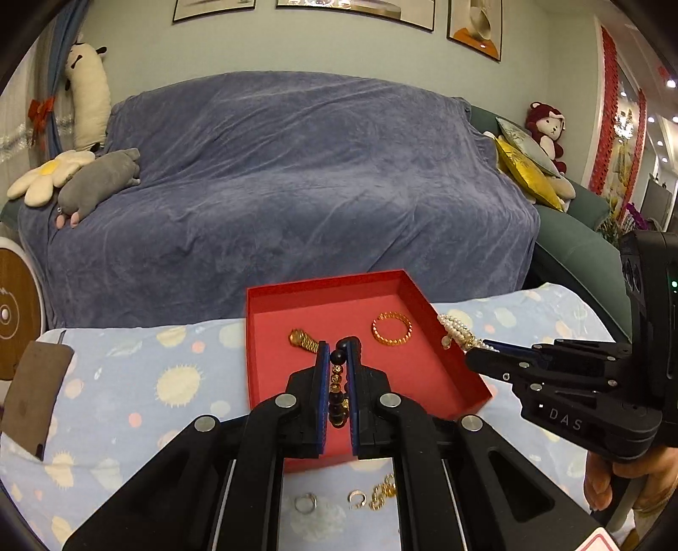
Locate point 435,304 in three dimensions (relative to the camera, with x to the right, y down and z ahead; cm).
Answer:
(15.8, 3.3, 41.8)

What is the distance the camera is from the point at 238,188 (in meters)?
0.780

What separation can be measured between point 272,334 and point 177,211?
590 millimetres

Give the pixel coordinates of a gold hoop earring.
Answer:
(357,498)

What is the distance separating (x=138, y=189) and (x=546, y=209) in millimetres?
1894

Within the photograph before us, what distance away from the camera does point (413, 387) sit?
0.968 ft

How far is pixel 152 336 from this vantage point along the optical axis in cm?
30.7

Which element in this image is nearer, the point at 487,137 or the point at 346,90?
the point at 346,90

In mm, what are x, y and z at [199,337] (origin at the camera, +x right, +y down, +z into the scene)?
(-198, 73, 328)

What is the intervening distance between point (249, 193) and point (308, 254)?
273 mm

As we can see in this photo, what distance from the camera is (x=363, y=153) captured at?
1022 mm

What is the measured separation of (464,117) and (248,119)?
1.223 metres

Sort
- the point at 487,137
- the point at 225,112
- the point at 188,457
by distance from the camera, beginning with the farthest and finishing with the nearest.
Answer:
the point at 487,137 → the point at 225,112 → the point at 188,457

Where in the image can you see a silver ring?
[306,503]

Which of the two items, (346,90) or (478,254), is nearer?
(478,254)

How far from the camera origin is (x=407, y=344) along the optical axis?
0.348 metres

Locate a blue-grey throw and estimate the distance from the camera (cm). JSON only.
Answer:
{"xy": [297, 178], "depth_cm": 85.7}

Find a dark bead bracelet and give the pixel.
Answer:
(337, 382)

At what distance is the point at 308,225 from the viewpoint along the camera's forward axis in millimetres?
734

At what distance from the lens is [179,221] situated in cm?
65.1

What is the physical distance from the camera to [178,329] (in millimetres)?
328

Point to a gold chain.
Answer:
(384, 494)

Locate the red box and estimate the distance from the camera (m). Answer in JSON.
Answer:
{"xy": [424, 305], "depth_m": 0.356}
